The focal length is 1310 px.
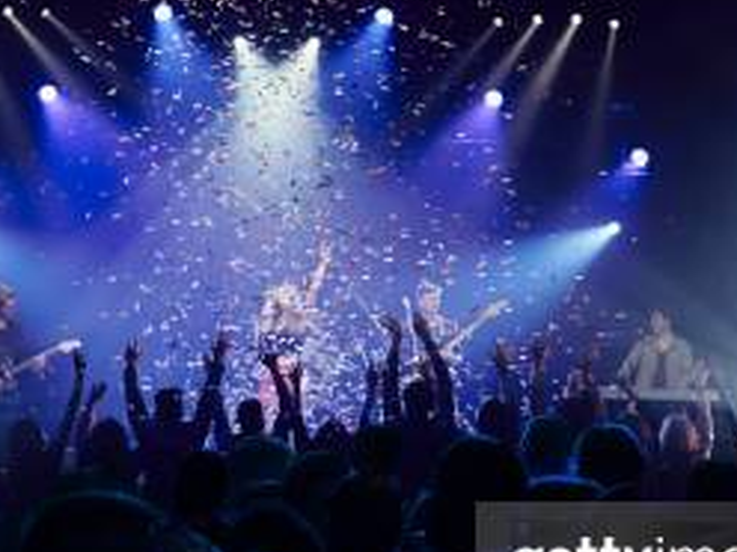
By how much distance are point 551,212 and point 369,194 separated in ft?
8.63

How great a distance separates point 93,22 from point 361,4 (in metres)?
3.60

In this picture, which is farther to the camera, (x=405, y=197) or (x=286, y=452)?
(x=405, y=197)

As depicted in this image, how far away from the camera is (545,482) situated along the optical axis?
12.2 feet

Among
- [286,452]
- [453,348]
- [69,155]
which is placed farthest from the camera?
[69,155]

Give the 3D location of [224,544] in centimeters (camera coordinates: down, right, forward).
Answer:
(77, -41, 367)

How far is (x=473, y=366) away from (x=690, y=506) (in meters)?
13.9

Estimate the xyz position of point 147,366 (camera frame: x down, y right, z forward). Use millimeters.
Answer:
(1269, -3099, 18154)

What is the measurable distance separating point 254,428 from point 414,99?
40.7 ft

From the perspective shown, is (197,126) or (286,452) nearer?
(286,452)

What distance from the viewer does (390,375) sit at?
299 inches

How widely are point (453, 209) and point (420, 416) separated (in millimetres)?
12864

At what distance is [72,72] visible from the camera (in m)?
18.2

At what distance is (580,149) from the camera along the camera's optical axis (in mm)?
18874

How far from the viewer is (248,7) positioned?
18672 millimetres

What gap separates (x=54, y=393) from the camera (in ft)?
50.8

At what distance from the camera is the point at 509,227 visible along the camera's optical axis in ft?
63.6

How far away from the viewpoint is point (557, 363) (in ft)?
59.9

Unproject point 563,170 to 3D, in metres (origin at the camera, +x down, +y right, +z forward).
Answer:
(-1.49, 2.77, 19.06)

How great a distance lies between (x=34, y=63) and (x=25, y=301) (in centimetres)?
342

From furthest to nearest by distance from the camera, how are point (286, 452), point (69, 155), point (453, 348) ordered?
point (69, 155) > point (453, 348) > point (286, 452)

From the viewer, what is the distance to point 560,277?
760 inches

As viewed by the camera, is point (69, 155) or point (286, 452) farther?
point (69, 155)
